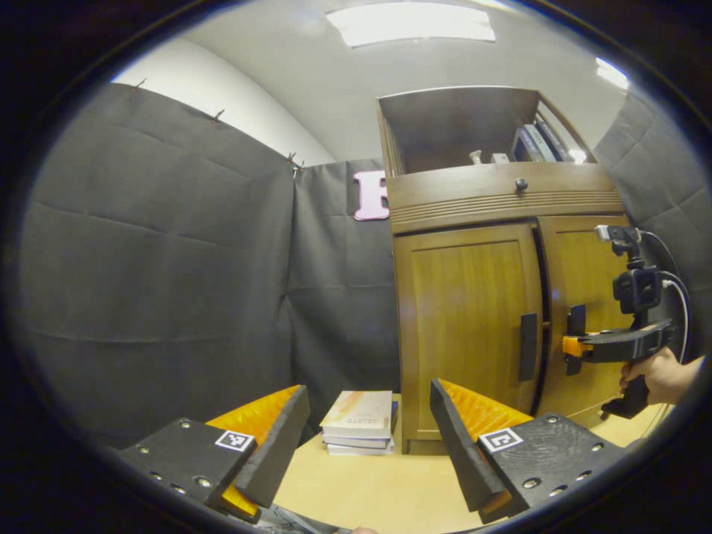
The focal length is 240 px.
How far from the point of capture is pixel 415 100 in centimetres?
63.7

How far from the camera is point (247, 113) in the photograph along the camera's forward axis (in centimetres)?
133.7

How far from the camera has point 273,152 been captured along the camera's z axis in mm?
1410

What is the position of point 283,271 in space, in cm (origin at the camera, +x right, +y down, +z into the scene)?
(-39.0, 2.9, 123.6)

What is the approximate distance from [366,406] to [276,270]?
0.872 metres

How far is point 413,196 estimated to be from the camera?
1.519 feet

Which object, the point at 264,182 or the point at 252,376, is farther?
the point at 264,182

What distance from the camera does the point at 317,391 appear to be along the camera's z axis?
43.28 inches

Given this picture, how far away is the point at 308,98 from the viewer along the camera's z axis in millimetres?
1642

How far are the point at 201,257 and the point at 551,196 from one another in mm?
1197

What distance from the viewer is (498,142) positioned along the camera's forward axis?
0.720 metres

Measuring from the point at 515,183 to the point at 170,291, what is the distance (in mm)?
1158

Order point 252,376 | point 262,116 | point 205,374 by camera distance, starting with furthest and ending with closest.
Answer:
1. point 262,116
2. point 252,376
3. point 205,374

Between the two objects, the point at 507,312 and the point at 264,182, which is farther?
the point at 264,182

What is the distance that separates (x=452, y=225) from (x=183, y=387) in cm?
110.4

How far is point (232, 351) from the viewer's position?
880 millimetres

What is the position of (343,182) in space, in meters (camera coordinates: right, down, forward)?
(-0.081, -0.605, 1.404)

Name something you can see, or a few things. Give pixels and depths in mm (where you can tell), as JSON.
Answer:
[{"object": "cabinet", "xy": [487, 296], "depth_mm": 382}, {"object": "table", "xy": [369, 489]}]
